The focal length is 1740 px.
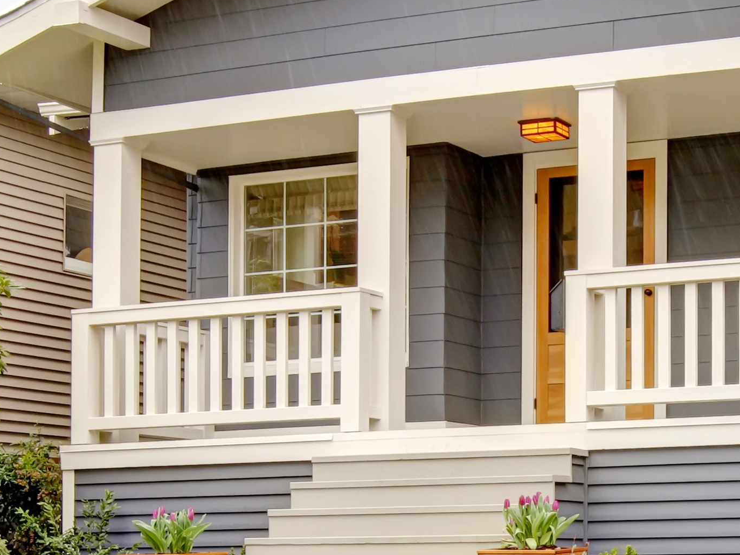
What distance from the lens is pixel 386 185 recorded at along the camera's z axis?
10.0 metres

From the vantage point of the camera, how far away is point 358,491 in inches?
371

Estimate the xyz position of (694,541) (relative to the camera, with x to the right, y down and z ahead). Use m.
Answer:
(1.62, 1.32, 8.71)

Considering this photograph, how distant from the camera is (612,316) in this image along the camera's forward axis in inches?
366

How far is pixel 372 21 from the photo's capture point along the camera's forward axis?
1021 centimetres

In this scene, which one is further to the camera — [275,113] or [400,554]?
[275,113]

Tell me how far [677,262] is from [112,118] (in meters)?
3.61

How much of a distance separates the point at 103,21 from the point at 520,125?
2621 mm

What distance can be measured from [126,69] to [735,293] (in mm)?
4067

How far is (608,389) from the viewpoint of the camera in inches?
358

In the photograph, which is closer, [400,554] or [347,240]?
[400,554]

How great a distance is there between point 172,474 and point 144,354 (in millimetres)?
1134

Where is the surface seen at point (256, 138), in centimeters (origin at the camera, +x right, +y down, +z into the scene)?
(-72, -89, 1111)

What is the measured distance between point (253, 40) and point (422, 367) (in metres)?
2.40

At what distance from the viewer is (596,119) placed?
948 centimetres

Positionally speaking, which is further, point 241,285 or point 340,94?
point 241,285

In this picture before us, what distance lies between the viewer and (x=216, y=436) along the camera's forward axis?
35.2 feet

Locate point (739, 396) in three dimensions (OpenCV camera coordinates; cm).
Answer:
(187, 60, 885)

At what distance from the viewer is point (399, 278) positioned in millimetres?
10261

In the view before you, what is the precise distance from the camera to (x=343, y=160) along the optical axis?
11860mm

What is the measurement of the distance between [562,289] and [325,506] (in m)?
2.83
